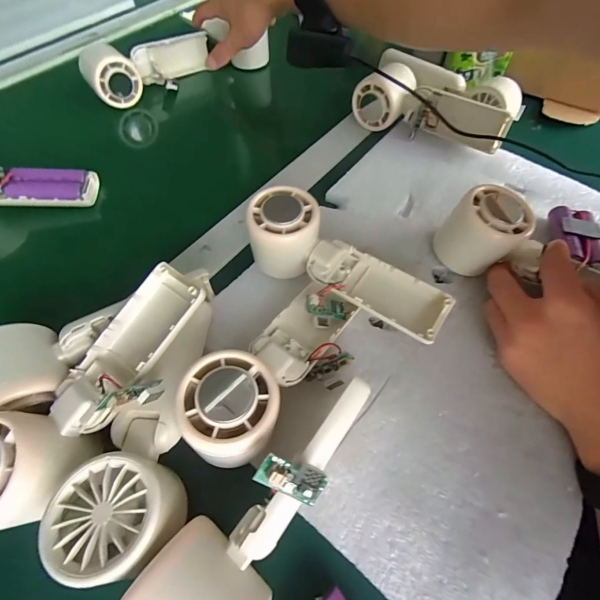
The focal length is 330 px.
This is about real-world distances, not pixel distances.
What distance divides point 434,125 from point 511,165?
94 millimetres

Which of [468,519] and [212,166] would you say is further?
[212,166]

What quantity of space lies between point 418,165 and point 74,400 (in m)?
0.366

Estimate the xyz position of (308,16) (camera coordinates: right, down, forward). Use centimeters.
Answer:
(0.9, -28.9, 34.0)

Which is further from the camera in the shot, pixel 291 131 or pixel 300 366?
pixel 291 131

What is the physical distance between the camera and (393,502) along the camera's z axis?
202 millimetres

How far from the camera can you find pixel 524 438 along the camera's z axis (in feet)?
0.728

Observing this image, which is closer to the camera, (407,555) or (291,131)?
(407,555)

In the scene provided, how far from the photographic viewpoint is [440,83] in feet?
1.226

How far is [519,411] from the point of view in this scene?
0.755 feet

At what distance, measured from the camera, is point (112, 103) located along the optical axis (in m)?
0.414

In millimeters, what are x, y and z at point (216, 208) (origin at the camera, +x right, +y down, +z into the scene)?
(-162, -178, 645)

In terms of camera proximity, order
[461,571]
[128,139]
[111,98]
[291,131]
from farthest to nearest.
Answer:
[291,131] > [128,139] > [111,98] > [461,571]

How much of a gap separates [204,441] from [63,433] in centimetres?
8.9

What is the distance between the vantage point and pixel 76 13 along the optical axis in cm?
53.9

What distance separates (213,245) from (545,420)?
295 mm

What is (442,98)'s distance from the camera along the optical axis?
35.3cm

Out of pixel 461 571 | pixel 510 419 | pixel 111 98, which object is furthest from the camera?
pixel 111 98

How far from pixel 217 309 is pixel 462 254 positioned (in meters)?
0.204

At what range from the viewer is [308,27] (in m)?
0.345

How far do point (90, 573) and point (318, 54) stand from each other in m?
0.449

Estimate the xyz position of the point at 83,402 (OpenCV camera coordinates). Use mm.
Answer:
(-124, 59, 190)

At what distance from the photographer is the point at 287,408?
0.762 feet
